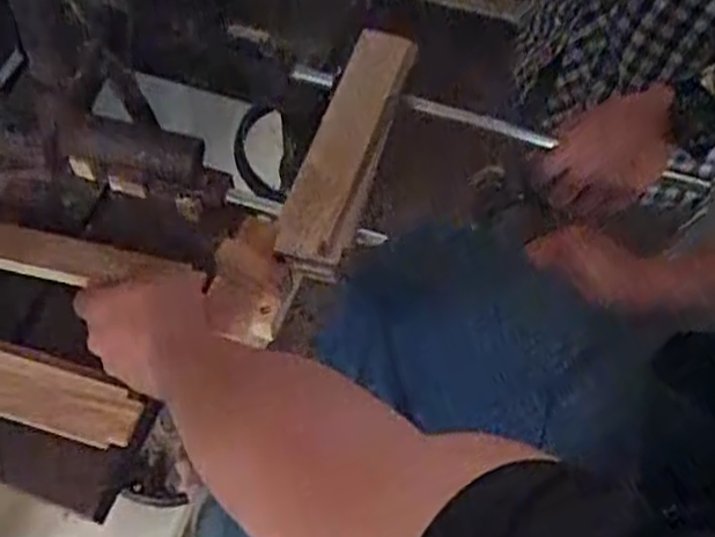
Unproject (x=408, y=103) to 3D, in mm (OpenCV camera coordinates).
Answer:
(49, -158, 725)

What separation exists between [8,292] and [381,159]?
1.129 feet

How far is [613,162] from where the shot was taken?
723mm

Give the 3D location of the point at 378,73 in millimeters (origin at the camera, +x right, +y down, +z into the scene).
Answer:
(20, -182, 708)

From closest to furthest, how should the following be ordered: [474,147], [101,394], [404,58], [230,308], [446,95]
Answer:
[101,394]
[230,308]
[404,58]
[474,147]
[446,95]

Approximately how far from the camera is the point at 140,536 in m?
1.209

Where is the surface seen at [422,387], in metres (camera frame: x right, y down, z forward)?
(0.070, 0.127, 0.812)

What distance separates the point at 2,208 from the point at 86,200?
79 mm

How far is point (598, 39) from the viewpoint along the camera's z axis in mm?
790

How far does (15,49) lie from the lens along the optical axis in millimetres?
553

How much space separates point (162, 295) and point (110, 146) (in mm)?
135

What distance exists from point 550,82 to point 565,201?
0.715 ft

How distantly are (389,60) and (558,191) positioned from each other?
0.202 meters

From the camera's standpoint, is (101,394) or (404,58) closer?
(101,394)

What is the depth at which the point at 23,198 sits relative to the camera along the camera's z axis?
66.5cm

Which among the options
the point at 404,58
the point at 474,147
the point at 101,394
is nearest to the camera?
the point at 101,394

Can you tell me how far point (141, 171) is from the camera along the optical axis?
0.645 m

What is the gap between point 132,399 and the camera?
0.580 m

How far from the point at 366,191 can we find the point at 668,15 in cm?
32.9

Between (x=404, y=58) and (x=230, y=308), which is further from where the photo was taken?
(x=404, y=58)

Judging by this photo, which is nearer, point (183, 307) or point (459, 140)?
point (183, 307)

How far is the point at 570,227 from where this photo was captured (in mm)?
700

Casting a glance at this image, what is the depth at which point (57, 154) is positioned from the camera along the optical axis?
0.602m
